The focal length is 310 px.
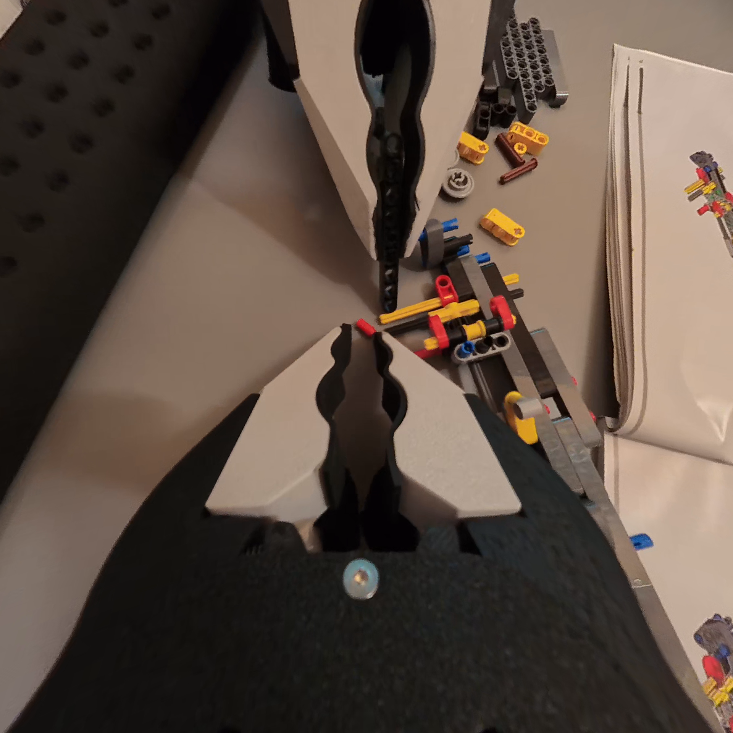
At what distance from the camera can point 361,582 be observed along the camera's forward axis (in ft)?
0.174

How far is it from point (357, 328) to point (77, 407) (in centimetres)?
13.1

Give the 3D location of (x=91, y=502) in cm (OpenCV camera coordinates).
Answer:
(-11.6, 5.7, 13.0)

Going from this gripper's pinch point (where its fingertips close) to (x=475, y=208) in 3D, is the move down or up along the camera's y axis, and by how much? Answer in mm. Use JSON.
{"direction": "up", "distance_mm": 75}

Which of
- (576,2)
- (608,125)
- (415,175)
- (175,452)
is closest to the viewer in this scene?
(415,175)

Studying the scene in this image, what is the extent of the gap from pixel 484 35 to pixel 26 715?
183 millimetres

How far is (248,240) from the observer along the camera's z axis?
0.161 metres

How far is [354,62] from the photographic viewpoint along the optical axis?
0.318ft

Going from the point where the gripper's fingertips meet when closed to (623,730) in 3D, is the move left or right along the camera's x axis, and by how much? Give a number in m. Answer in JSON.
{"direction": "right", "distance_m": 0.031}

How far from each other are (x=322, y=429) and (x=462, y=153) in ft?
0.605

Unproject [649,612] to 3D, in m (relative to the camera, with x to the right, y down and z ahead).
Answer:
(0.100, 0.087, 0.109)

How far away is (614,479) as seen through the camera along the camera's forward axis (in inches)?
5.66

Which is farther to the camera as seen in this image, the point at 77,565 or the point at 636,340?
the point at 636,340

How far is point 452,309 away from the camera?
147 mm

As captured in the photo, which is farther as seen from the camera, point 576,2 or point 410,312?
point 576,2

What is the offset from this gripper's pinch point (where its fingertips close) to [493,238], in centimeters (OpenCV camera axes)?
(7.2, -5.7, 2.0)

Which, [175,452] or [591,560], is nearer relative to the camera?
[591,560]

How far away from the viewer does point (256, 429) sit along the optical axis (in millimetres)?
83

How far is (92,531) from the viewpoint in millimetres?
127

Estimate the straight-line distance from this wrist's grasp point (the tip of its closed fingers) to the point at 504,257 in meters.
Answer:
0.091

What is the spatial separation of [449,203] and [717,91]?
21.1cm

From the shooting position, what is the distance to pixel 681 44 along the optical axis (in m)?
0.214

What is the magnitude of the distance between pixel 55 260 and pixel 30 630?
0.148 m

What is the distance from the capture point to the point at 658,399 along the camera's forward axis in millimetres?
142

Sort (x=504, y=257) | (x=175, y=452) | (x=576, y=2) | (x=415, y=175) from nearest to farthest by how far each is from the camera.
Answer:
(x=415, y=175) → (x=175, y=452) → (x=504, y=257) → (x=576, y=2)

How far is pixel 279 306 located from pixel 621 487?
185 millimetres

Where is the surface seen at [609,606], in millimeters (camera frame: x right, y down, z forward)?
(39, 39, 50)
